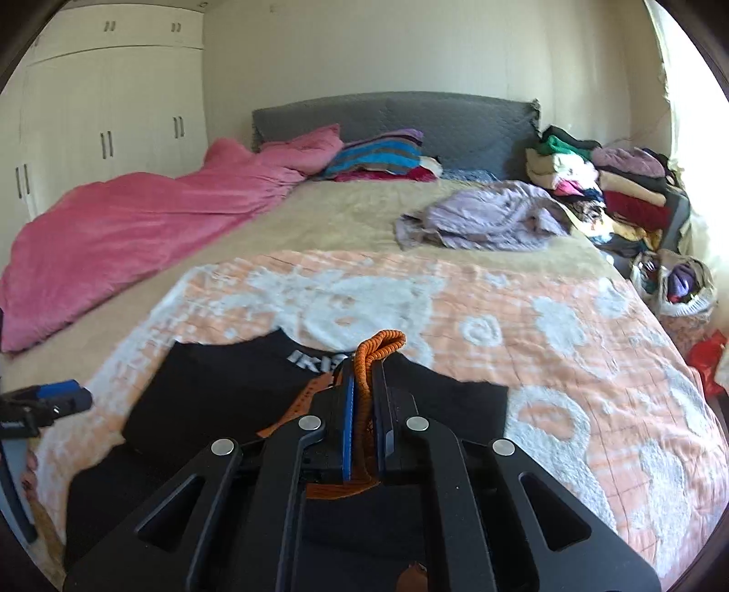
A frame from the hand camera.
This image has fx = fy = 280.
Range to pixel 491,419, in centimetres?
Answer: 21.7 cm.
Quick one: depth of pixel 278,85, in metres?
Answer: 1.767 m.
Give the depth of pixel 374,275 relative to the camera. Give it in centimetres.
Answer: 50.4 cm.
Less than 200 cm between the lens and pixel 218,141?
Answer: Yes.
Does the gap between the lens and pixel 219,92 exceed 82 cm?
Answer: Yes.
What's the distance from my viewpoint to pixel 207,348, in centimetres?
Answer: 32.2 cm.
